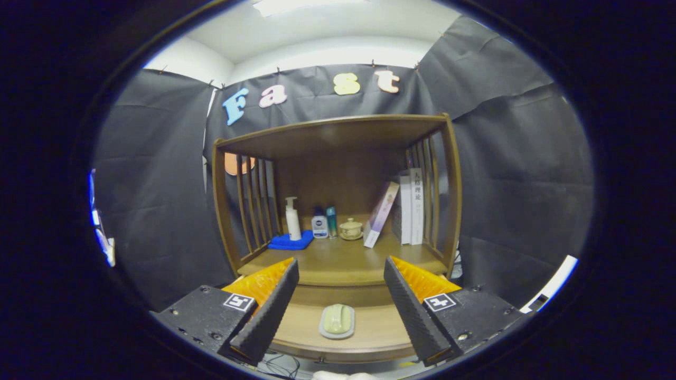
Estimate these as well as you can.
The surface at (264, 227) appears at a camera distance of 21 inches.
The distance between the camera and the blue cloth at (289, 241) comes out to 21 inches.
The camera sees the white pump bottle at (292, 219) at a depth of 23 inches.
